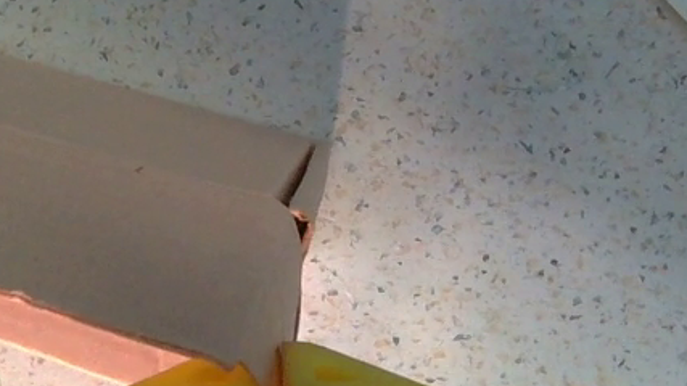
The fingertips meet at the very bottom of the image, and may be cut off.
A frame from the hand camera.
Input: left or right to line up w/ the box at 118,230? Use a full sentence.
Output: The side of the gripper that the box at 118,230 is on is the left.
Input: I need the approach-axis distance from the fingertips to the box at 118,230. Answer in centimetres. Use a full sentence.
Output: Along the tool axis, the box at 118,230 sits beyond the tool tip by 1.2 cm.
Input: Say whether I should move up or down, in my camera's view, to point at the box at 118,230. Use a full sentence.
Output: To aim directly at the box at 118,230, the end effector must shift, in its own camera frame, up.
